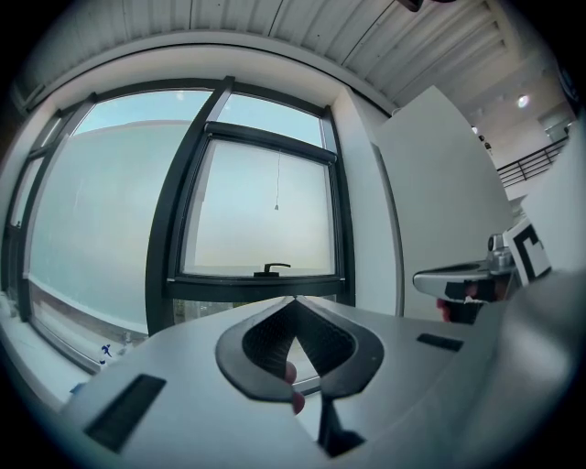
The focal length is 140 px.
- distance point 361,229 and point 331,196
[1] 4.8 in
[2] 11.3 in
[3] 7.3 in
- 2
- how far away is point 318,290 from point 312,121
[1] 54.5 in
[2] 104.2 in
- 1
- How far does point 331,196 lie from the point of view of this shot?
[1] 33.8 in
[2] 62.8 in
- 1
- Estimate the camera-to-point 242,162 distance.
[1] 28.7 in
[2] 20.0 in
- 1
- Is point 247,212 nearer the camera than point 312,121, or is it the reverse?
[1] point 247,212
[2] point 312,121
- 1
